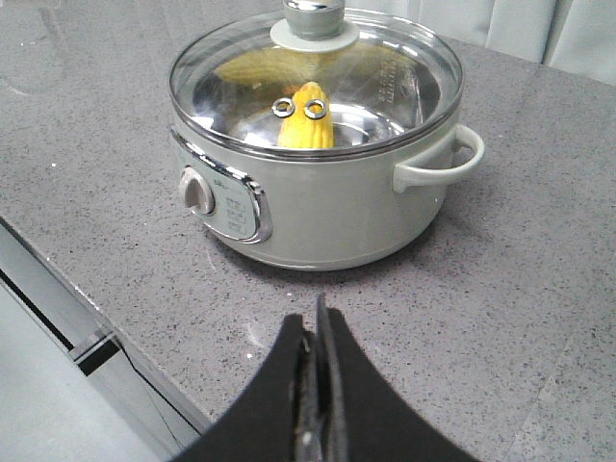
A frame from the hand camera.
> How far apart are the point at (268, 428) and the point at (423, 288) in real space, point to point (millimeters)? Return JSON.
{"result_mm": 350}
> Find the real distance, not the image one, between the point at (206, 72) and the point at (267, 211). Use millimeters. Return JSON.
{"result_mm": 133}
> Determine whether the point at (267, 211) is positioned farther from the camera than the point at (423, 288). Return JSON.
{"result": false}
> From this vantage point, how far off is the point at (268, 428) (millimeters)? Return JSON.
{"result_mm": 69}
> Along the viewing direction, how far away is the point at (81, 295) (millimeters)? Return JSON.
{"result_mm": 407}
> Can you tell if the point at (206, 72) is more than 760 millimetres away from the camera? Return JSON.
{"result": false}
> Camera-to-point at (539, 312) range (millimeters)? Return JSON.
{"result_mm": 381}
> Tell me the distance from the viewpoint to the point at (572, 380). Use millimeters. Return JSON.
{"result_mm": 340}
